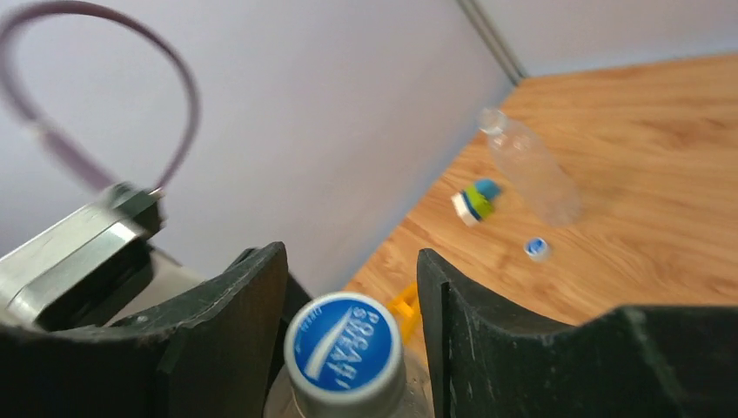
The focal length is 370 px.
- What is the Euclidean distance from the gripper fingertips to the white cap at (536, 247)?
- 447 mm.
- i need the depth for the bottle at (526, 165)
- 469 mm.
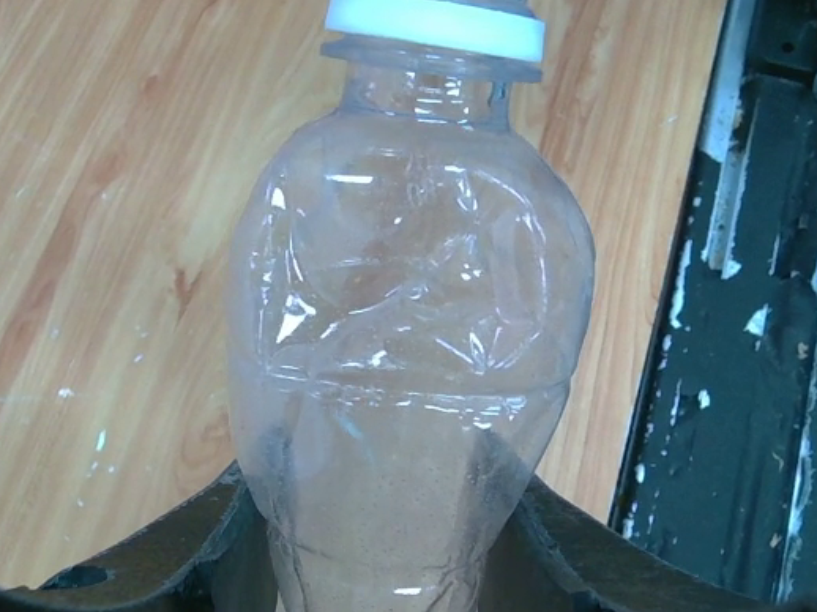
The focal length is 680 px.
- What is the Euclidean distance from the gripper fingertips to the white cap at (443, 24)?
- 86 mm.
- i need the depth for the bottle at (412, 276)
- 95 mm.
